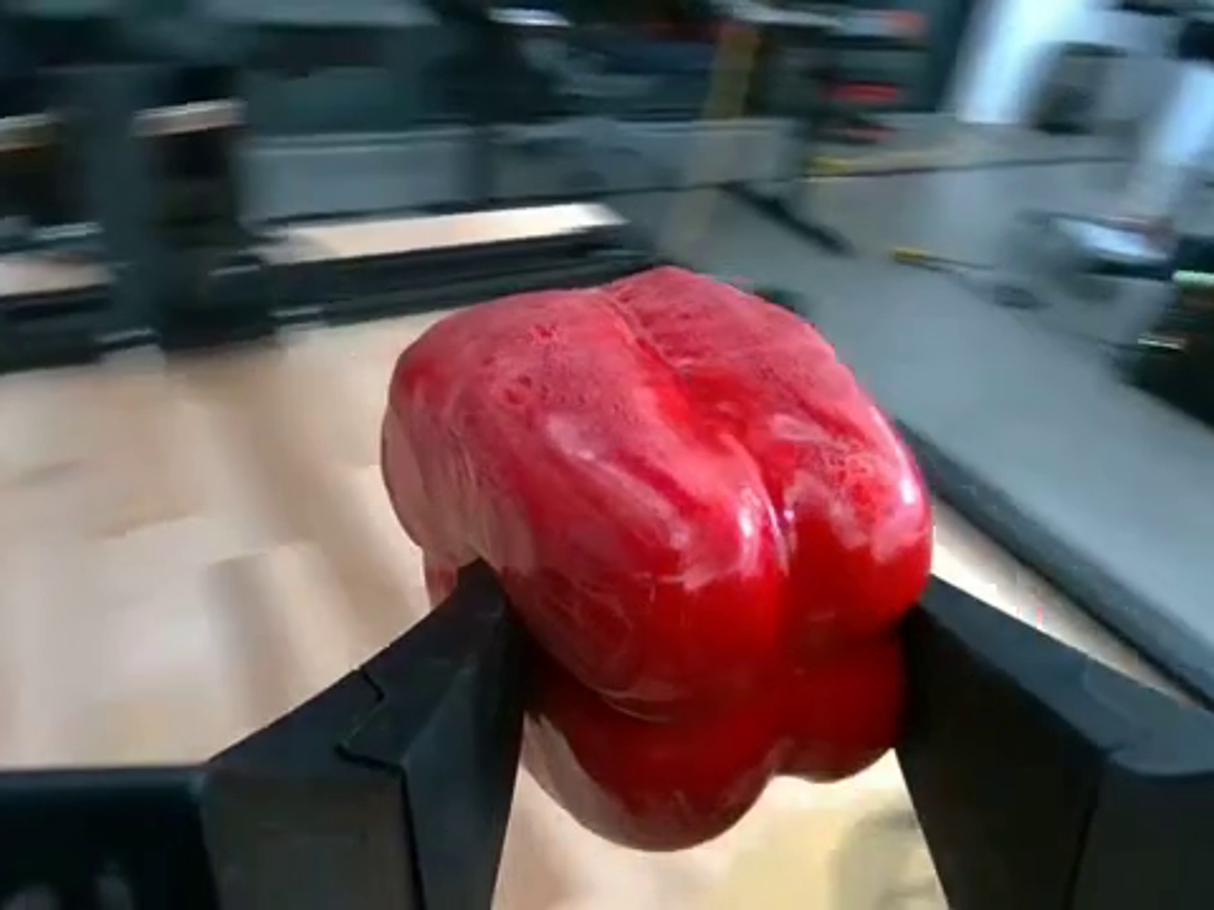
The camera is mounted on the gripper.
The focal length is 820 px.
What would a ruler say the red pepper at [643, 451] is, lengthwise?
66 mm
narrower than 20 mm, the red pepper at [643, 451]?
no
